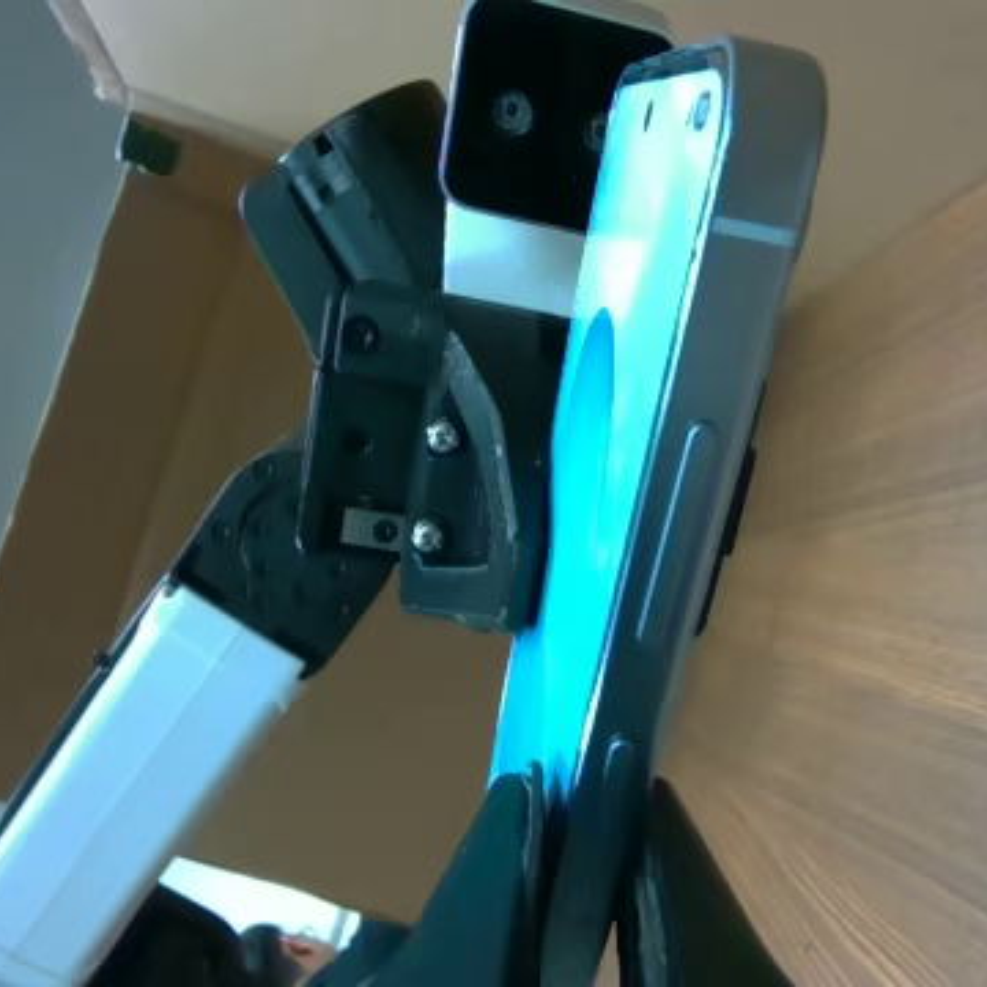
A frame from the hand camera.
Centering the claw on the phone at (716, 108) means moving it 1.1 centimeters to the right and 6.9 centimeters up.
